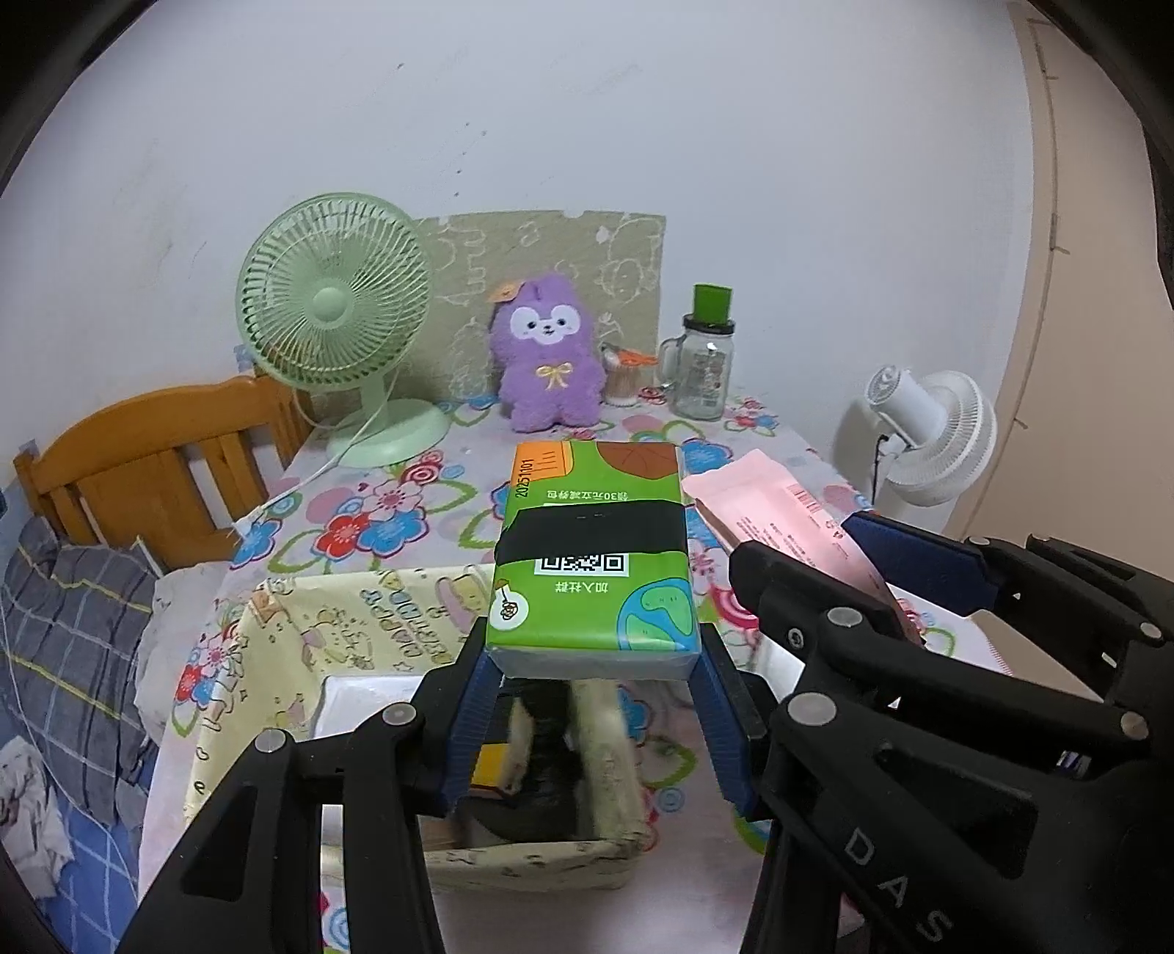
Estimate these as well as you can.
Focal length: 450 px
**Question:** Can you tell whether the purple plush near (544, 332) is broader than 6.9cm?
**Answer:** Yes.

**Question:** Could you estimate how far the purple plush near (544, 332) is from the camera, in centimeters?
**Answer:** Approx. 55.0cm.

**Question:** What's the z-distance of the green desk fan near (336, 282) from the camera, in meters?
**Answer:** Approx. 0.341m.

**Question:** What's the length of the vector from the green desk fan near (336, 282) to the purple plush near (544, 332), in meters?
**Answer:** Approx. 0.278m.

